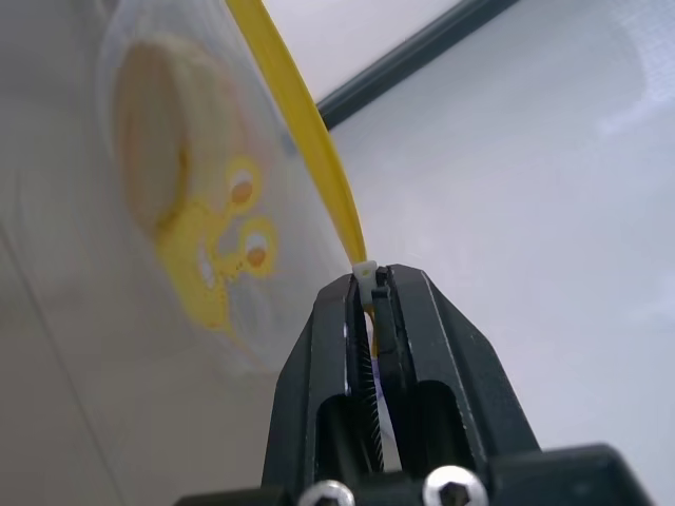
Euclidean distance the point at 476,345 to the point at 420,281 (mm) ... 18
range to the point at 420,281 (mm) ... 83
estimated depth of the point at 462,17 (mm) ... 764
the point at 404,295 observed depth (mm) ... 78
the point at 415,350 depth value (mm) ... 67
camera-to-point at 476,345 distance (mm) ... 69
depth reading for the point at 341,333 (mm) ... 75
